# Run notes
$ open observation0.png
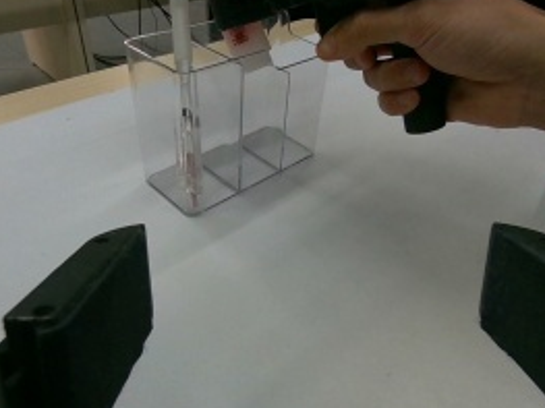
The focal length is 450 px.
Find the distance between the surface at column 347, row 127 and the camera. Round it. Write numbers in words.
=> sixteen inches
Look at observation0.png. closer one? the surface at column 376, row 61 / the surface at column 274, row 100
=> the surface at column 376, row 61
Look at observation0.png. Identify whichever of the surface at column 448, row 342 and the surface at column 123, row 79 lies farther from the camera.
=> the surface at column 123, row 79
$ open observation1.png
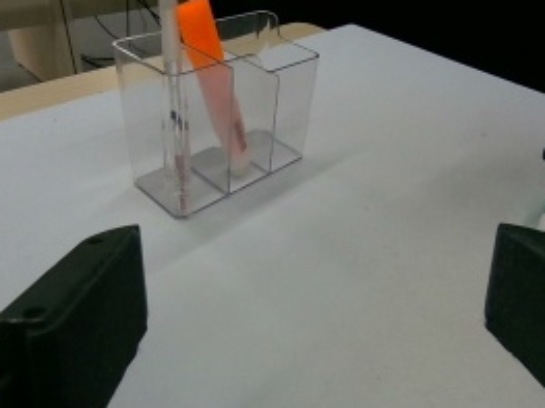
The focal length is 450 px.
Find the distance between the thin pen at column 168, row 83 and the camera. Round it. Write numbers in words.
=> ten inches
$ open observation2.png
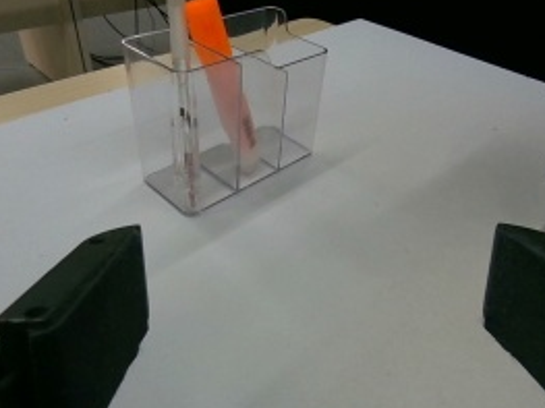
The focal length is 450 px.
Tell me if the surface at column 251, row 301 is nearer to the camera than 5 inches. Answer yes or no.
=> no
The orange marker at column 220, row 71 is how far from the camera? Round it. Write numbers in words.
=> ten inches
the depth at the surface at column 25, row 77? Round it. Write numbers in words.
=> seventy-eight inches
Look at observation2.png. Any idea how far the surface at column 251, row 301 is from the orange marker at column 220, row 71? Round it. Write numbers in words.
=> five inches
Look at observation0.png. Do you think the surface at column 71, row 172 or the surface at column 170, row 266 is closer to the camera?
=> the surface at column 170, row 266
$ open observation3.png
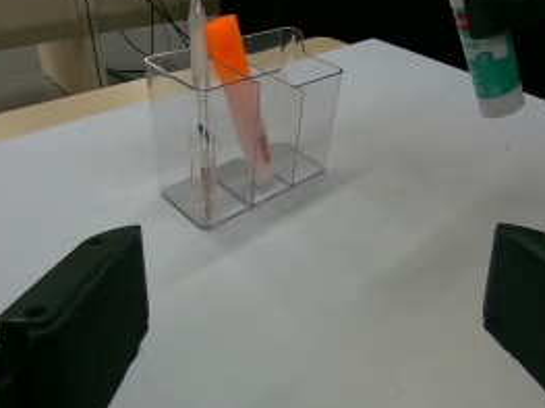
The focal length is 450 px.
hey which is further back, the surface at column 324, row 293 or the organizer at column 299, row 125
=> the organizer at column 299, row 125
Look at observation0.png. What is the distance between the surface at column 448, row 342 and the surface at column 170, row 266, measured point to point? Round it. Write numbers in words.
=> six inches
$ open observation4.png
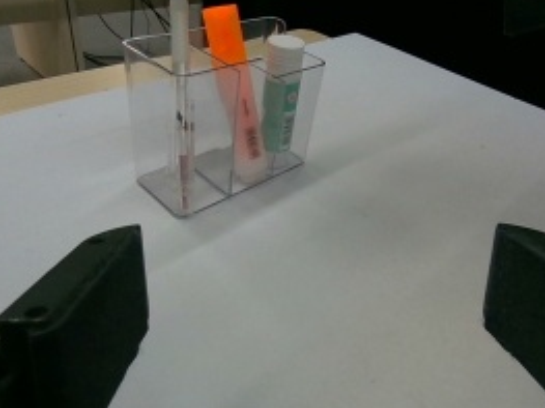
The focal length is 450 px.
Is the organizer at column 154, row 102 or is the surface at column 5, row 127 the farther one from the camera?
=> the surface at column 5, row 127
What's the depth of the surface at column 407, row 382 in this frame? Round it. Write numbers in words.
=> nine inches
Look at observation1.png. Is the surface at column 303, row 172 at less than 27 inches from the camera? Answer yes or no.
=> yes
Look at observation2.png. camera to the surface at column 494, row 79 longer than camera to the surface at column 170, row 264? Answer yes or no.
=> yes
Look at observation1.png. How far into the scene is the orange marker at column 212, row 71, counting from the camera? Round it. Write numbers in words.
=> ten inches
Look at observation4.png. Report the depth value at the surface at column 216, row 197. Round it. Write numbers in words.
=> twelve inches
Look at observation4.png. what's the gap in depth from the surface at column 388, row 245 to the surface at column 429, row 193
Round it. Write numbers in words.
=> two inches
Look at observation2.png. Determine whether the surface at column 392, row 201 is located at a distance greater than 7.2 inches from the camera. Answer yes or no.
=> yes
